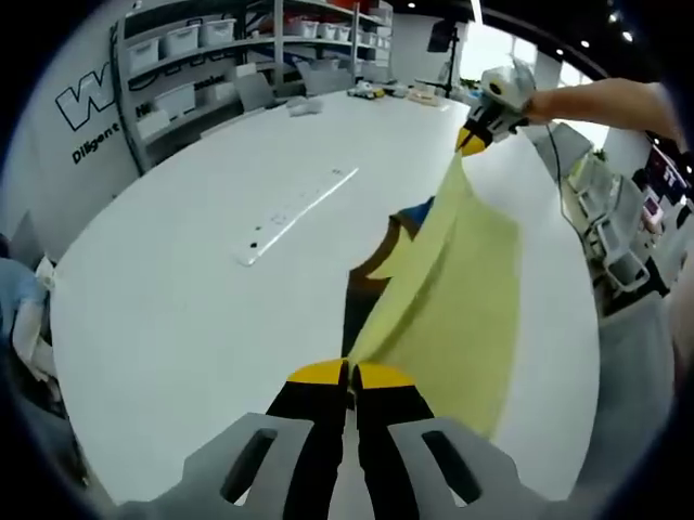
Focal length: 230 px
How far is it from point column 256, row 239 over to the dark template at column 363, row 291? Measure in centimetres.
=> 17 centimetres
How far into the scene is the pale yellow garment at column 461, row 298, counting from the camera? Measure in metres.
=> 0.25 metres
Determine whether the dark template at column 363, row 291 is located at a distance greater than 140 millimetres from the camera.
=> yes
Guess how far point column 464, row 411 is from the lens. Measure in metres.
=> 0.17 metres
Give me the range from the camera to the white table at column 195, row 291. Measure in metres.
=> 0.24 metres
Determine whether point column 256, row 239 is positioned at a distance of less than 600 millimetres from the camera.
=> yes
